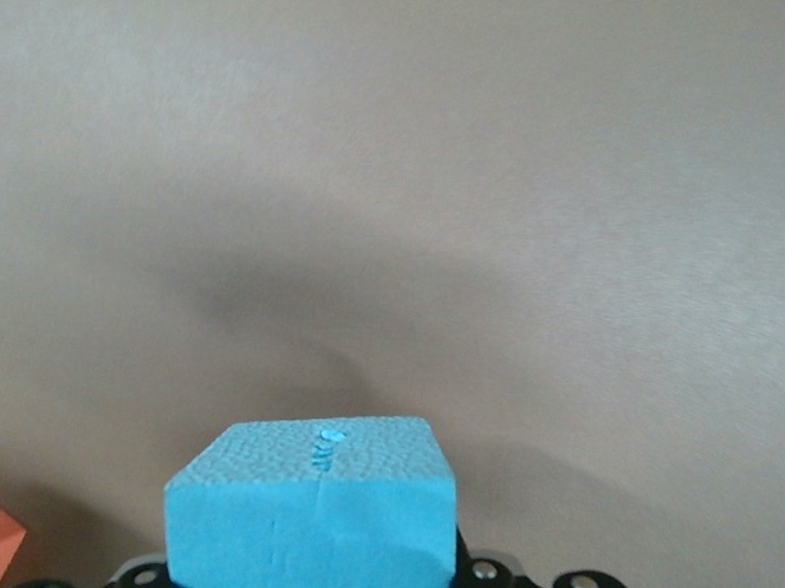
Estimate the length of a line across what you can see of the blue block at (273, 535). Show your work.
Physical size ≈ 5.5 cm
Edge pixels: (167, 535), (454, 535)
Apparent size = 454 − 167 = 287 px
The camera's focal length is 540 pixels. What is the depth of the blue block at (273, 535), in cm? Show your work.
Depth = focal length × physical size ÷ apparent size = 540 × 5.5 ÷ 287 = 10.3 cm
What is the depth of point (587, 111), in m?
0.201
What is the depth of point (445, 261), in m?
0.218
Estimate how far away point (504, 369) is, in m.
0.216
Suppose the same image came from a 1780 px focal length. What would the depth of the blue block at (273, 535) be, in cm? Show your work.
Depth = focal length × physical size ÷ apparent size = 1780 × 5.5 ÷ 287 = 34.1 cm
